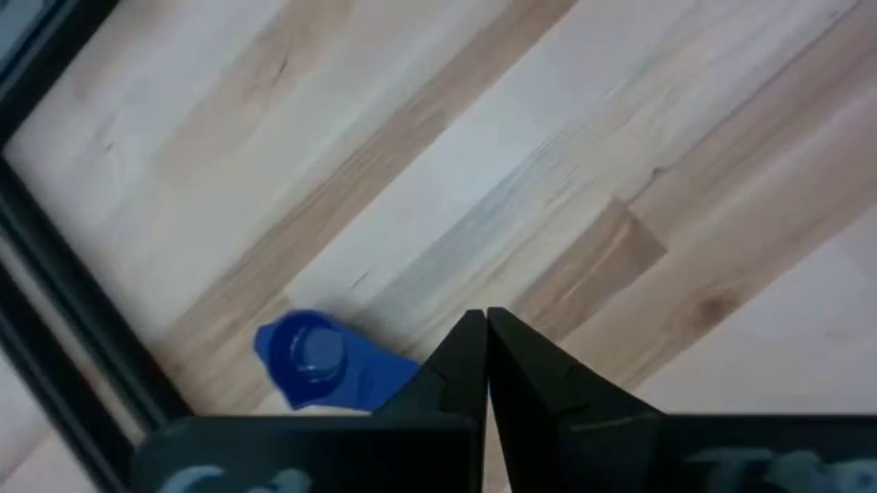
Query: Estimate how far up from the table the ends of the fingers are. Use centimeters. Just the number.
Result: 14.2
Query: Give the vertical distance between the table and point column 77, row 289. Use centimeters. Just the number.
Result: 1.6
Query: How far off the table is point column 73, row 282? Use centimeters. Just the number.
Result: 1.5
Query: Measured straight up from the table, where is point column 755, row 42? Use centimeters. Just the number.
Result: 0.0
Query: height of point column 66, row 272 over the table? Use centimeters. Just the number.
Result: 1.5
